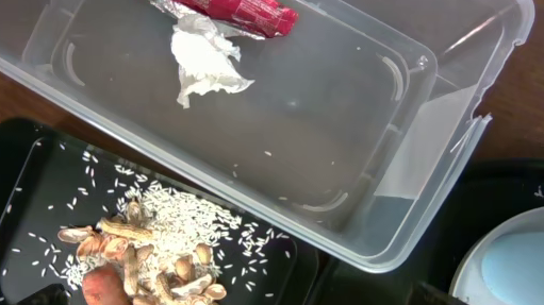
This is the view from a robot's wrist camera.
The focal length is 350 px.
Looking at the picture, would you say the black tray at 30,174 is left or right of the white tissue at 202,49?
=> left
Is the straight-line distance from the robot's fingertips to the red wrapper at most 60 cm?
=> yes
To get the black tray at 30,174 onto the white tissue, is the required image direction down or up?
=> up
